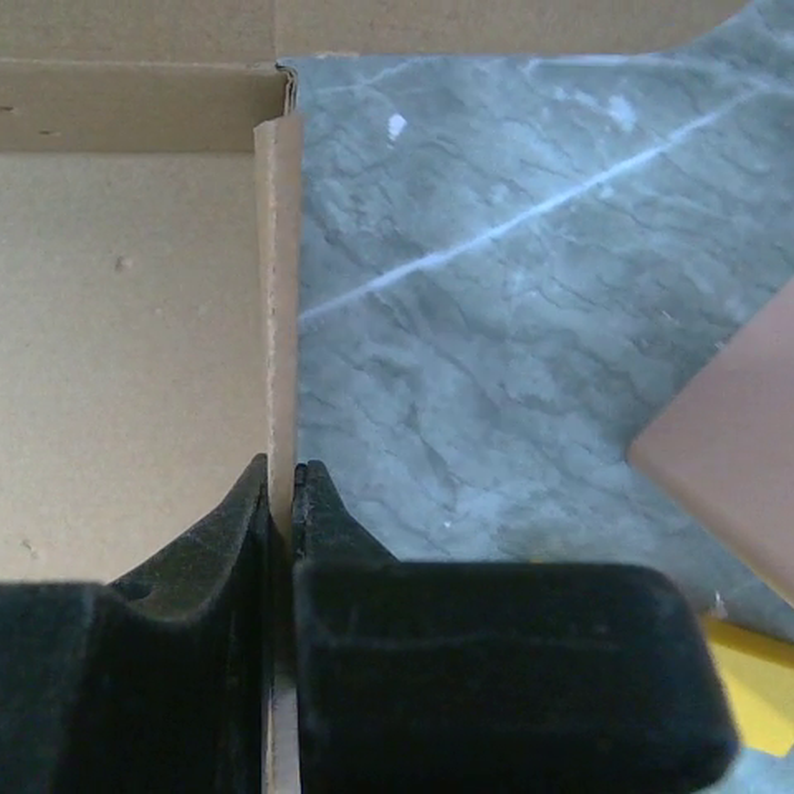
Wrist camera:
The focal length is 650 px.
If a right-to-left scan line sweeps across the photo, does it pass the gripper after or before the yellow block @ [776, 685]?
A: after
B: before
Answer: A
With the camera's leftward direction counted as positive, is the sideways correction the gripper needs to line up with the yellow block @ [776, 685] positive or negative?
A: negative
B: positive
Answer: A
